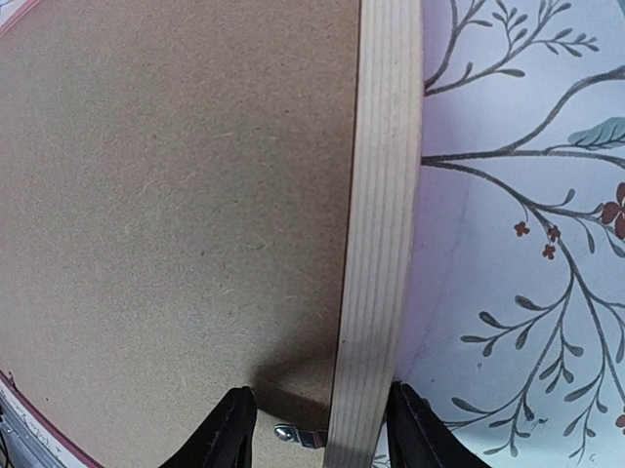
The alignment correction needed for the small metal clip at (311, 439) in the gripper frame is 0.003 meters left and 0.023 meters down.
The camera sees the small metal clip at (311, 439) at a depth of 0.103 meters.
